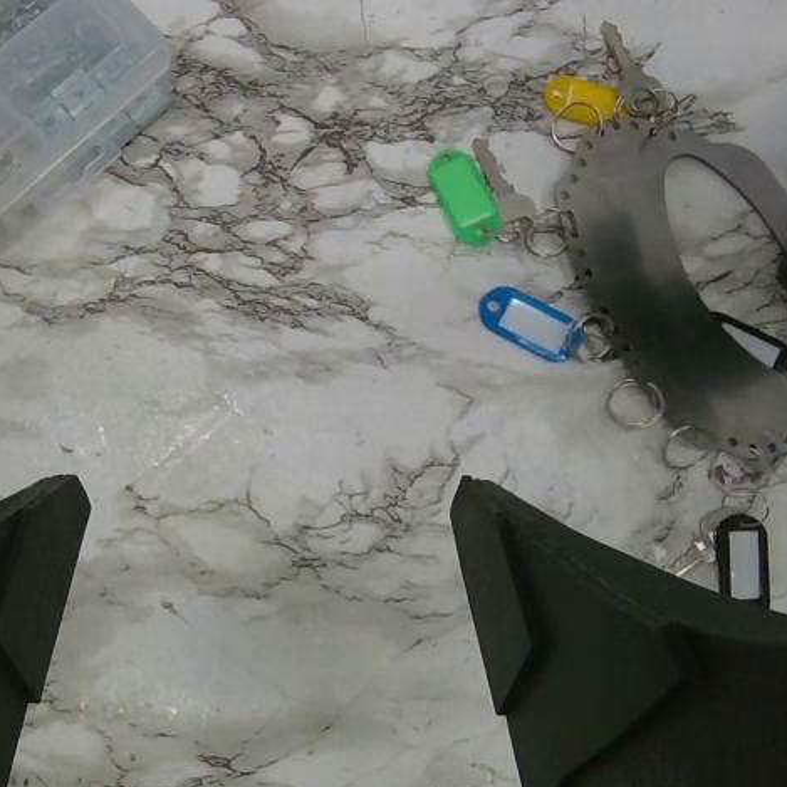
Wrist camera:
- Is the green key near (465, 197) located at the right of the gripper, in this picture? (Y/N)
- Y
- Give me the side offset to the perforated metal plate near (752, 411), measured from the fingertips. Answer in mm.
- 217 mm right or so.
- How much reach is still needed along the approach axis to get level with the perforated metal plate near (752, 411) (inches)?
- 4.4 in along the approach axis.
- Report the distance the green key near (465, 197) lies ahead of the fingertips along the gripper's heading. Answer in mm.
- About 191 mm along the axis.
